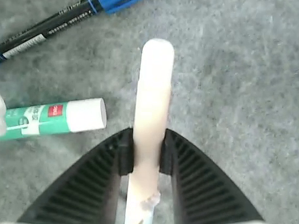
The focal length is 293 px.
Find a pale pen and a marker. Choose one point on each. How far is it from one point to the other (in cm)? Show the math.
Pale pen: pixel (152, 92), depth: about 12.3 cm
Marker: pixel (65, 15), depth: about 18.5 cm
Offset across the image: about 7.5 cm
Depth offset = 18.5 - 12.3 = 6.2 cm
Total distance = sqrt(offset across the image^2 + depth offset^2) = sqrt(7.5^2 + 6.2^2) = 9.7 cm
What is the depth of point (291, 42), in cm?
19.9
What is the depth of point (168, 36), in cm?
19.5
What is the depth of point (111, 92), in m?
0.200
